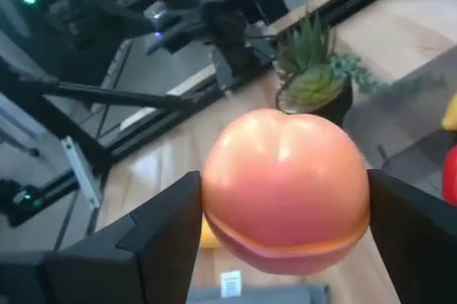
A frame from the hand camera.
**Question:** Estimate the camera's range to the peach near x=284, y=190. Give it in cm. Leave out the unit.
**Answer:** 8.5

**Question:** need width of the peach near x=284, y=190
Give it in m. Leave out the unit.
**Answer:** 0.048

